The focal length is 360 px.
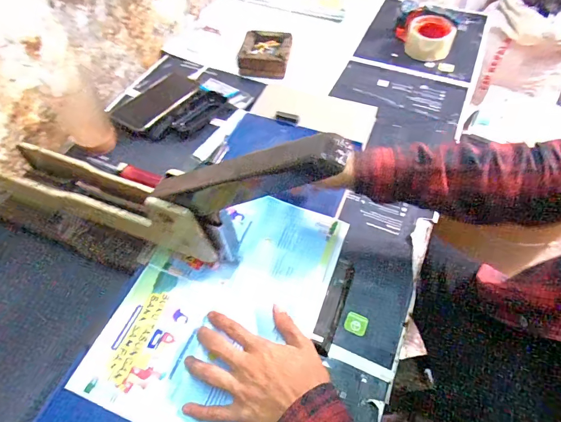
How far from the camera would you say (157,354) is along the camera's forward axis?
0.399 metres

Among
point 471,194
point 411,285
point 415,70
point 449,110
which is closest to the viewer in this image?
point 471,194

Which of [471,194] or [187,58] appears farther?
[187,58]

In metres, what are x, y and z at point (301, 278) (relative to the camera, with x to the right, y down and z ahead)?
(0.026, 0.085, 0.451)

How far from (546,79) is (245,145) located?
1.375m

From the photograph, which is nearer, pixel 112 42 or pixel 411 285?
pixel 411 285

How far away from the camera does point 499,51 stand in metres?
1.375

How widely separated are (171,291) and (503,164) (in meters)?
0.392

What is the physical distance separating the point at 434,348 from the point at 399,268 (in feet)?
0.569

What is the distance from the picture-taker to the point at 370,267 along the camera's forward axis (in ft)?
1.575

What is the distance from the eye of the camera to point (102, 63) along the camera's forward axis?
0.649 m

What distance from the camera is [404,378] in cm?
57.6

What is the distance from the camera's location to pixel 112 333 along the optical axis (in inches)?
16.30

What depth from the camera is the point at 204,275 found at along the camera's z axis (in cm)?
44.8

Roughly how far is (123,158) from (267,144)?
24.5 cm

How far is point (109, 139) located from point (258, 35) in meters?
0.361

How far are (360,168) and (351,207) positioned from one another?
0.158 meters

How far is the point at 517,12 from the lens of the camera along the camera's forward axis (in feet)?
4.401

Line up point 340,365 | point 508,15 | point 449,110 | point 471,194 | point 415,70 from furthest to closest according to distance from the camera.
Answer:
1. point 508,15
2. point 415,70
3. point 449,110
4. point 340,365
5. point 471,194

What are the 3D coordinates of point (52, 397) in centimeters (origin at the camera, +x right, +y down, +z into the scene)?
(-24.0, 19.6, 37.8)

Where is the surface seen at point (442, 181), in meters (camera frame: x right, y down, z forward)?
(0.167, -0.030, 0.370)

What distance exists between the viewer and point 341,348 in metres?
0.425

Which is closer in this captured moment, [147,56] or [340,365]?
[340,365]
